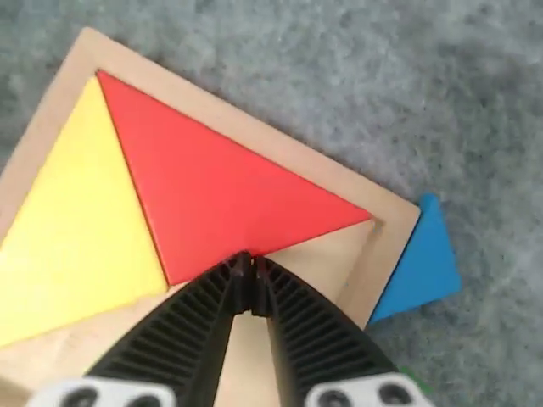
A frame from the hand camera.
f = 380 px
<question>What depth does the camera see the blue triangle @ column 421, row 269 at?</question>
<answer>13.4cm</answer>
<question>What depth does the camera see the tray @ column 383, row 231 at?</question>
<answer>13.1cm</answer>
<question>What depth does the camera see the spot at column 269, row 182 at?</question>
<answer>12.8cm</answer>
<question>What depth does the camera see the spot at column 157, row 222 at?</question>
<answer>12.5cm</answer>
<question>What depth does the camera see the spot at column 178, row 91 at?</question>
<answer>12.1cm</answer>
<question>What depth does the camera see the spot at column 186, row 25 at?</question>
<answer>12.9cm</answer>
